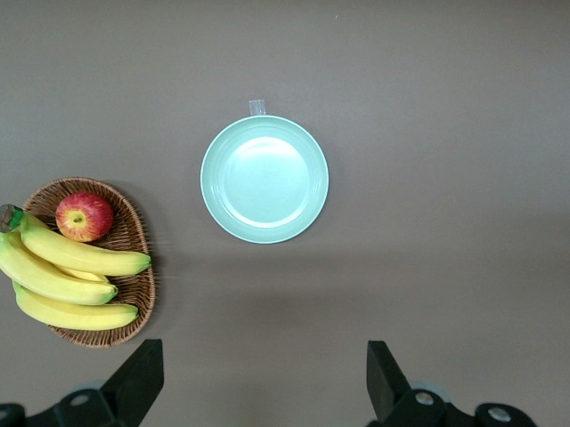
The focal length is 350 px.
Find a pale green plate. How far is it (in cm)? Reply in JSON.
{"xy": [264, 179], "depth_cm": 55.1}
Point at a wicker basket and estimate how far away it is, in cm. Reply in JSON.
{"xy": [134, 294], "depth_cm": 56.9}
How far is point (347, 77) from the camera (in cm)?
53.5
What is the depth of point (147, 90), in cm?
54.7
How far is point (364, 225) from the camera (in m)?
0.56
